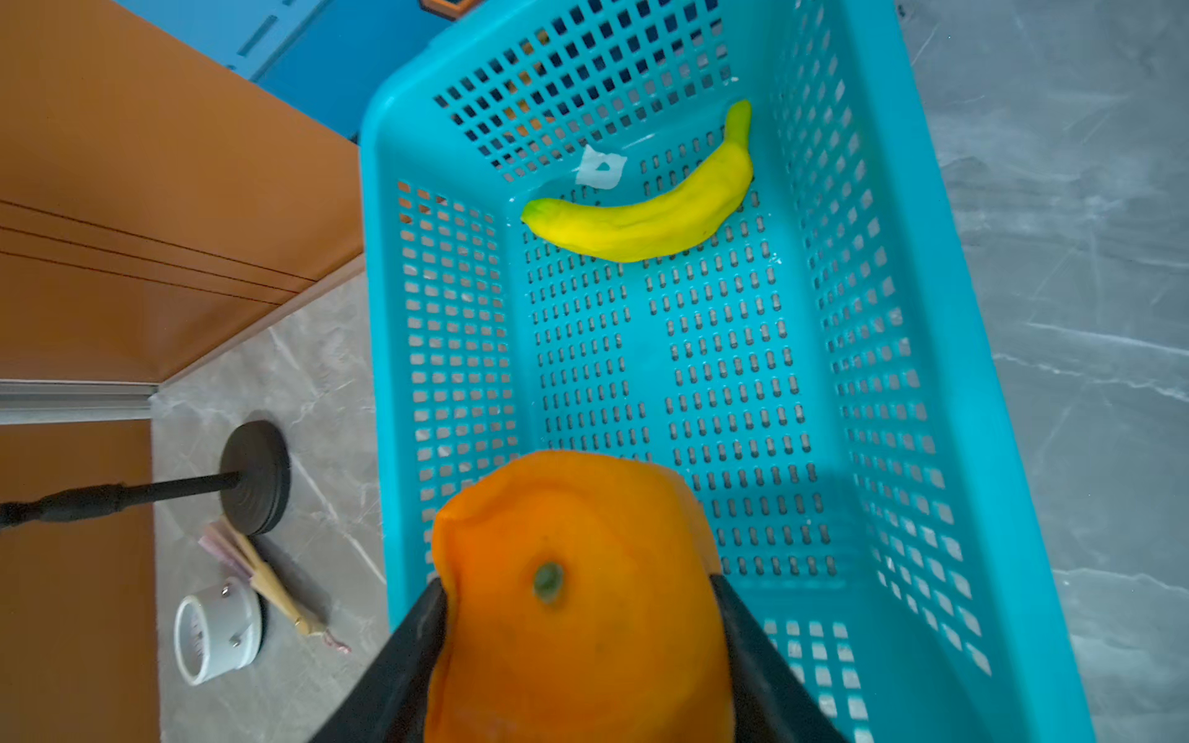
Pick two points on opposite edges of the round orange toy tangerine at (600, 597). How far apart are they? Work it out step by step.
Real size ≈ 5.2 cm
Opposite edges: (447, 597), (714, 597)
Size in the image = 714 − 447 = 267 px
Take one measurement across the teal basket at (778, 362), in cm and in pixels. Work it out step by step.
Real size ≈ 26.2 cm
Opposite edges: (376, 395), (990, 358)
Size in the image = √((990 − 376)² + (395 − 358)²) = 615 px
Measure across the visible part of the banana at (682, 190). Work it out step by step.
Real size ≈ 12.0 cm
Opposite edges: (563, 247), (750, 158)
Size in the image = √((750 − 563)² + (247 − 158)²) = 207 px
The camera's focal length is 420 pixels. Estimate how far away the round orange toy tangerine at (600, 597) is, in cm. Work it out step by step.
Distance from the camera = focal length × real size / size in the image = 420 × 5.2 / 267 = 8.2 cm
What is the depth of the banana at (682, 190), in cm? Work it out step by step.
Distance from the camera = focal length × real size / size in the image = 420 × 12.0 / 207 = 24.3 cm
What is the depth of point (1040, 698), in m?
0.11
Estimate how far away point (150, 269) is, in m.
0.39
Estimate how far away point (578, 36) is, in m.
0.23
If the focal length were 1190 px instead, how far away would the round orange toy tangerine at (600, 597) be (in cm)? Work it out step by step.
Distance from the camera = focal length × real size / size in the image = 1190 × 5.2 / 267 = 23.2 cm
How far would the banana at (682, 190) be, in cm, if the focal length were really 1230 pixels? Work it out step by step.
Distance from the camera = focal length × real size / size in the image = 1230 × 12.0 / 207 = 71.3 cm
